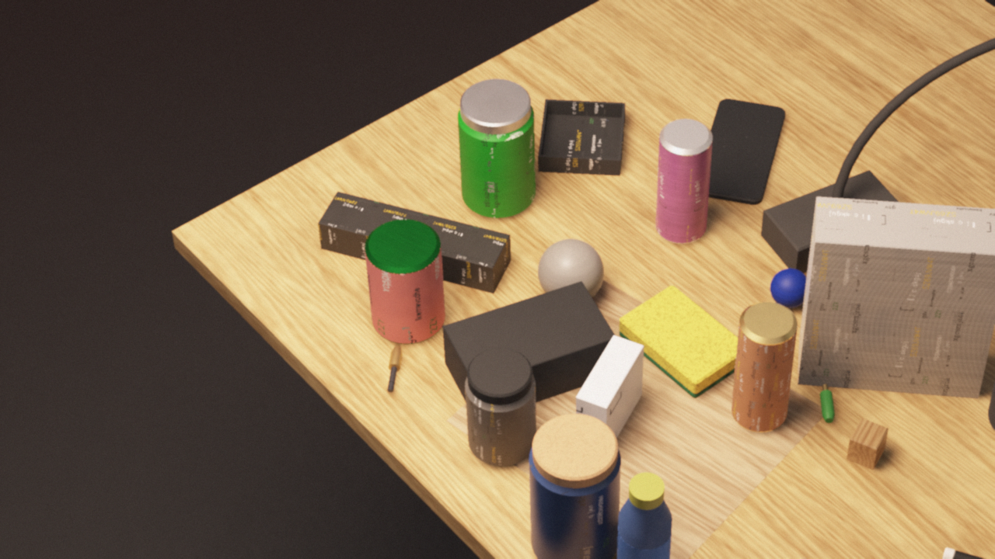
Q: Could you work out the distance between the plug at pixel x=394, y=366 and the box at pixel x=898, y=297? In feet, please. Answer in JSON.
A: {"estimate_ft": 1.6}
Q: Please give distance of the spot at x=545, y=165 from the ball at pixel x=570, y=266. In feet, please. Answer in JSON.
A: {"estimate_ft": 0.7}
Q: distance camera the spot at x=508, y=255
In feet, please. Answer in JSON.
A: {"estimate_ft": 7.0}
